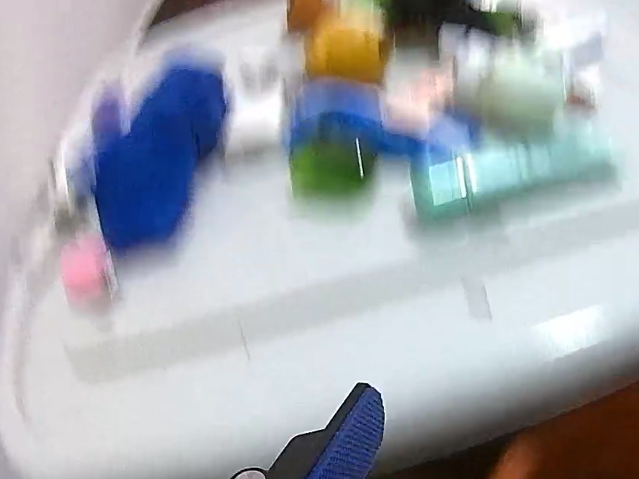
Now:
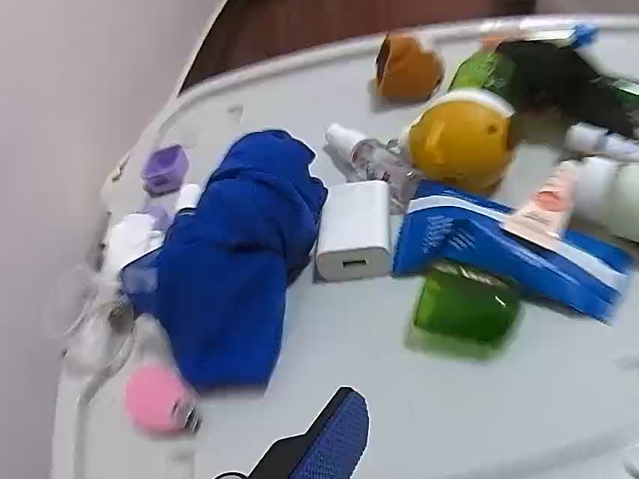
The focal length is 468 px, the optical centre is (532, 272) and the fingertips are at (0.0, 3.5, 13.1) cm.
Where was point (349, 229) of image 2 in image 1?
[251, 129]
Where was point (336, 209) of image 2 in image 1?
[242, 115]
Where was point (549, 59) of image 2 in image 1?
out of view
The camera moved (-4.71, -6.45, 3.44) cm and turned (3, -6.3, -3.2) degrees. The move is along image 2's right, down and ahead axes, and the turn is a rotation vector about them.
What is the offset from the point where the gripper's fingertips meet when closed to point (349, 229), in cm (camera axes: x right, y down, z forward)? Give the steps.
Match in image 1: (251, 129)
Lens distortion: too large to triangulate
Depth by eye: about 22.3 cm
Right of the camera: about -9.2 cm
Down from the camera: about -2.2 cm
From the fingertips = (right, down, depth) - fingertips = (-9.2, -2.2, 22.3) - (0.0, 3.5, 13.1) = (-9.2, -5.7, 9.2) cm
Between the fingers? no
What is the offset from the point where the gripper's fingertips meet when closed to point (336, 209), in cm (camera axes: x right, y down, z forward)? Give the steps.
Match in image 1: (242, 115)
Lens distortion: too large to triangulate
Depth by eye: about 23.2 cm
Right of the camera: about -10.4 cm
Down from the camera: about -3.4 cm
From the fingertips = (right, down, depth) - fingertips = (-10.4, -3.4, 23.2) - (0.0, 3.5, 13.1) = (-10.4, -6.9, 10.1) cm
Between the fingers? no
